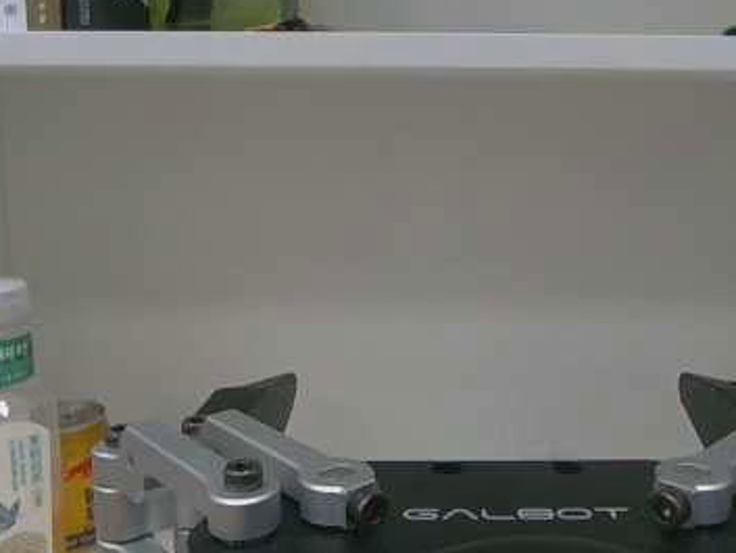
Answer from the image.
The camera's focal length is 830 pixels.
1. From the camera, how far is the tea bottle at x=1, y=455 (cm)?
around 49.6 cm
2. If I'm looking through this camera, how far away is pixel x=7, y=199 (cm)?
around 70.1 cm
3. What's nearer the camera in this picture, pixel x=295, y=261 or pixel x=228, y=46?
pixel x=228, y=46
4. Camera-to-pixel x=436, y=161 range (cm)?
around 67.0 cm
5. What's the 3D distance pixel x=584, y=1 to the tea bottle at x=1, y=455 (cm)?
around 51.7 cm
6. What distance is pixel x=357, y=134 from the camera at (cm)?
around 67.0 cm
